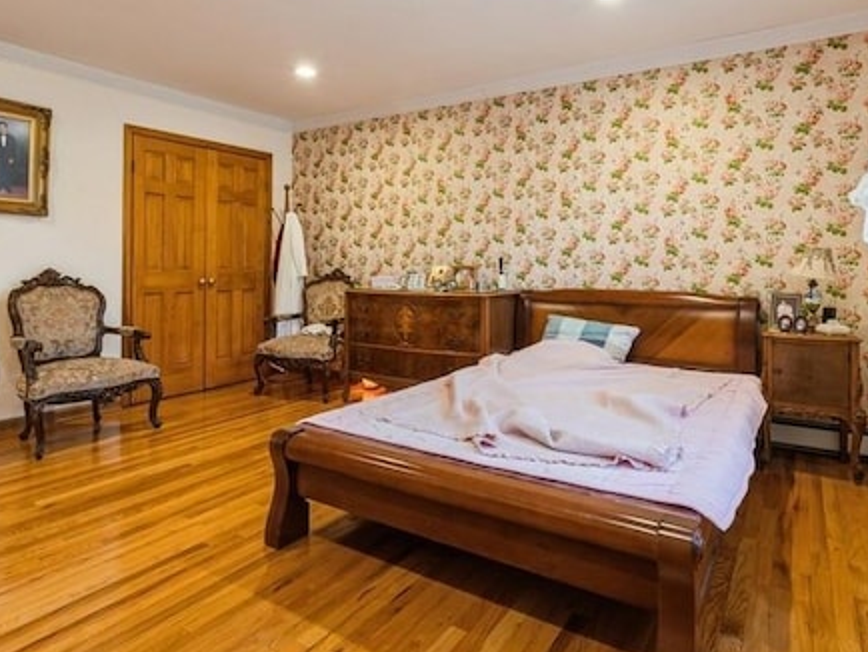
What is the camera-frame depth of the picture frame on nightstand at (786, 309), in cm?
318.6
